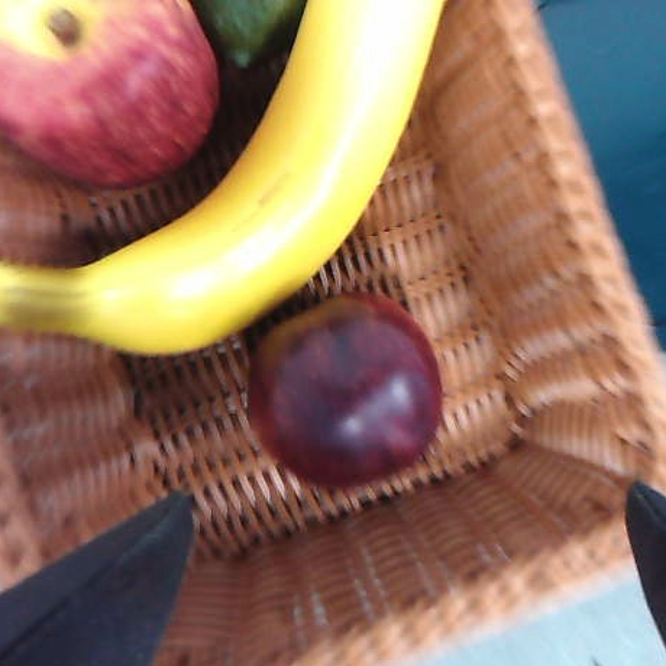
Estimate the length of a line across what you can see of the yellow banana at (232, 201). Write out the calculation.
Actual size ≈ 13.9 cm
Edges: (70, 333), (432, 40)
Size in the image = √((432 − 70)² + (333 − 40)²) = 466 px
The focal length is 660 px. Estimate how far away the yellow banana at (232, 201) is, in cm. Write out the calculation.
Distance = focal length × actual size ÷ size in the image = 660 × 13.9 ÷ 466 = 19.7 cm
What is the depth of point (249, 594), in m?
0.211
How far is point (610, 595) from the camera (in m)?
0.258
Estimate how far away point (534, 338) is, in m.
0.231
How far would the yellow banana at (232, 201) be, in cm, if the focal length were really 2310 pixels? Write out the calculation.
Distance = focal length × actual size ÷ size in the image = 2310 × 13.9 ÷ 466 = 68.9 cm
